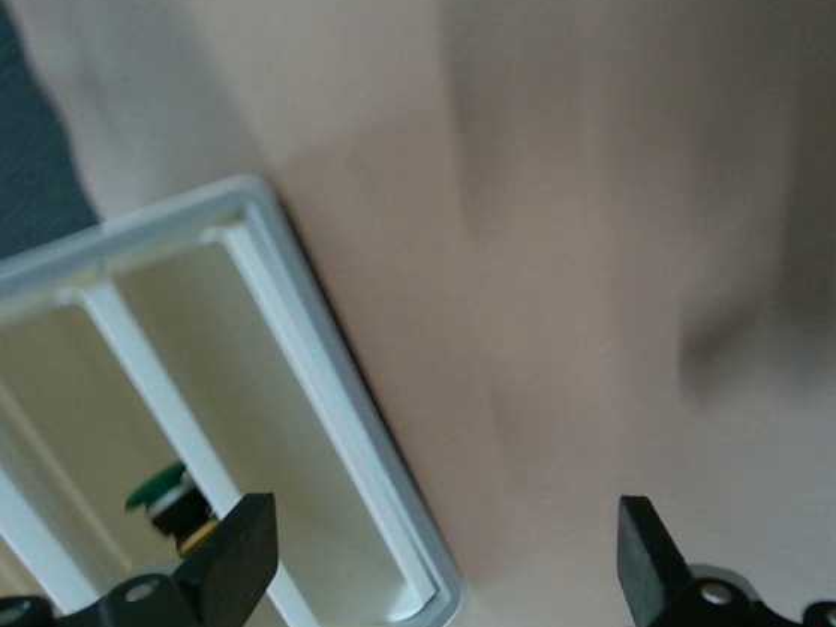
Along the approach axis only, how far from the fingertips to the green-capped button @ (158, 489)?
About 146 mm
Exercise: find the lateral displacement from the fingertips to the green-capped button @ (158, 489).
Left 168 mm
